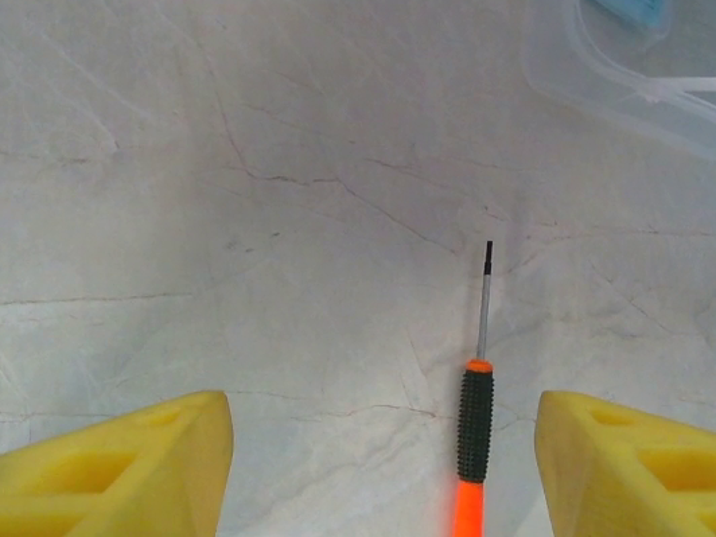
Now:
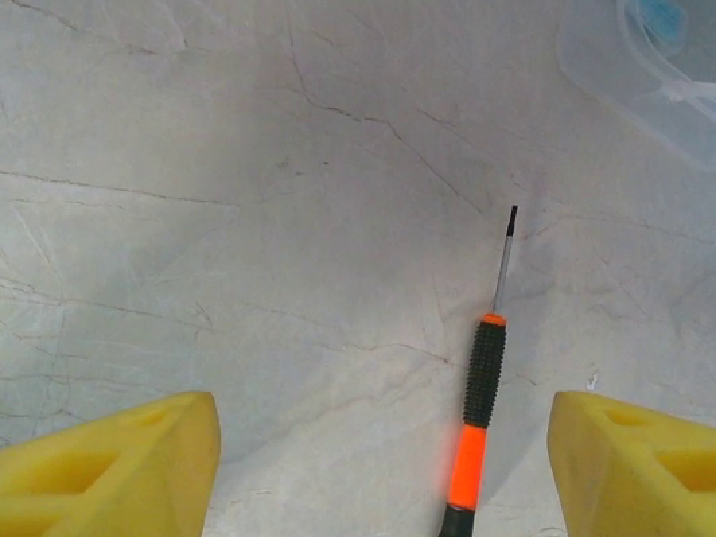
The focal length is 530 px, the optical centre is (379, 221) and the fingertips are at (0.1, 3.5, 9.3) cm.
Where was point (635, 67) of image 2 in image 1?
[597, 76]
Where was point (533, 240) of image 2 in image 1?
[519, 271]
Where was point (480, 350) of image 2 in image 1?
[466, 400]
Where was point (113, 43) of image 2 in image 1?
[46, 160]
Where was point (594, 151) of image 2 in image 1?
[580, 163]
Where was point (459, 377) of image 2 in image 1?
[450, 429]
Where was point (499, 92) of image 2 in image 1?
[461, 122]
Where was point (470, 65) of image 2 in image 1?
[423, 101]
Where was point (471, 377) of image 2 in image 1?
[461, 429]
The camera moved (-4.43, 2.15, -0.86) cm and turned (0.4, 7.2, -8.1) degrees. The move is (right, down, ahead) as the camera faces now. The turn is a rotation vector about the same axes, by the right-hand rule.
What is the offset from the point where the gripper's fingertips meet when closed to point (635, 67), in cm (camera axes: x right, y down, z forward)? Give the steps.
In image 1: (597, 76)
Lens distortion: small
Corrected for the turn = (597, 76) rotated by (-0.4, -7.2, 8.1) degrees = (539, 112)
Disparity in x = 539 - 635 = -96 px
Pixels from centre = 539 - 379 = 160 px
Depth = (focal length · move right - pixels from centre · move ahead) / disparity = (530 · (-4.43) - 160 · (-0.86)) / (-96) = (-2347.9 - (-137.6)) / (-96) = -2210.3 / (-96) = 23.0 cm
Right of the camera = (x - centre x) · depth / focal length = (635 - 379) · 23.0 / 530 = 11.1 cm
Down from the camera = (y - centre y) · depth / focal length = (67 - 221) · 23.0 / 530 = -6.7 cm
From the fingertips = (right, down, depth) - fingertips = (11.1, -6.7, 23.0) - (0.1, 3.5, 9.3) = (11.0, -10.2, 13.7) cm
Would closing now pinch that exact spot? no
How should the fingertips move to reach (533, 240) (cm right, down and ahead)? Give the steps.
In image 1: (519, 271)
Lens distortion: small
Corrected for the turn = (519, 271) rotated by (-0.4, -7.2, 8.1) degrees = (442, 288)
Disparity in x = 442 - 533 = -91 px
Pixels from centre = 442 - 379 = 63 px
Depth = (focal length · move right - pixels from centre · move ahead) / disparity = (530 · (-4.43) - 63 · (-0.86)) / (-91) = (-2347.9 - (-54.18)) / (-91) = -2293.72 / (-91) = 25.2 cm
Right of the camera = (x - centre x) · depth / focal length = (533 - 379) · 25.2 / 530 = 7.3 cm
Down from the camera = (y - centre y) · depth / focal length = (240 - 221) · 25.2 / 530 = 0.9 cm
From the fingertips = (right, down, depth) - fingertips = (7.3, 0.9, 25.2) - (0.1, 3.5, 9.3) = (7.2, -2.6, 15.9) cm
Would closing now pinch that exact spot? no
